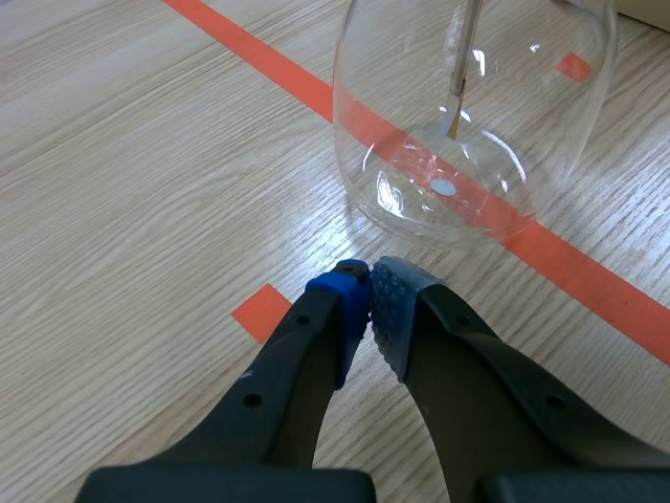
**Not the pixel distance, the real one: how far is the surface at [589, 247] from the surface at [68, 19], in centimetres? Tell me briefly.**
The surface at [68, 19] lies at a distance from the surface at [589, 247] of about 38.1 centimetres.

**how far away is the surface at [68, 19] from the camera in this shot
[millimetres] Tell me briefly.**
From the lens, the surface at [68, 19] is about 308 millimetres away.

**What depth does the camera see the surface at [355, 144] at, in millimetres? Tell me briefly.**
The surface at [355, 144] lies at roughly 207 millimetres from the camera.

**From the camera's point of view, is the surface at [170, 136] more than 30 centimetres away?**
No.

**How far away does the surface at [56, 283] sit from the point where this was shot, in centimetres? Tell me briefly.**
The z-distance from the camera to the surface at [56, 283] is 18.0 centimetres.

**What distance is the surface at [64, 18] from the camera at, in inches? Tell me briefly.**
The depth of the surface at [64, 18] is 12.2 inches.

